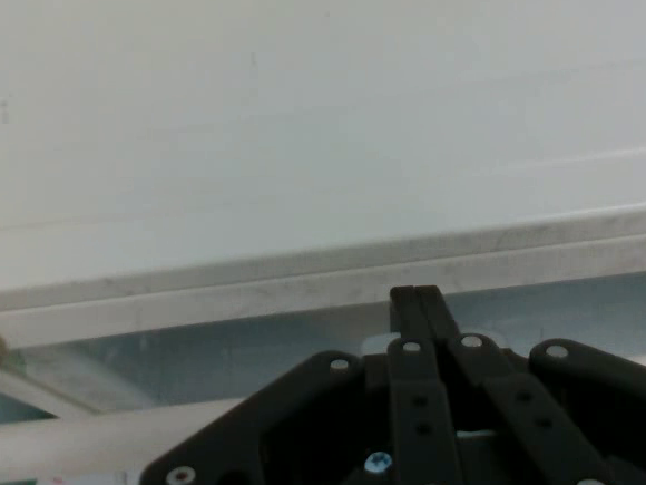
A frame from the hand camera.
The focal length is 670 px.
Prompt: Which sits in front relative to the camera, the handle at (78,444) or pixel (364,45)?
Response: The handle at (78,444).

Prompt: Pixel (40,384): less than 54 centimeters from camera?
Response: Yes.

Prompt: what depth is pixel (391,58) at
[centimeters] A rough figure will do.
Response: Approx. 24 centimeters.

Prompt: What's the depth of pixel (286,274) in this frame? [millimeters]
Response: Approx. 225 millimeters.

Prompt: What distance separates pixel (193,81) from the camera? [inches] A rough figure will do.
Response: Approx. 10 inches.

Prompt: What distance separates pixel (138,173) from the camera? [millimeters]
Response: Approx. 230 millimeters.

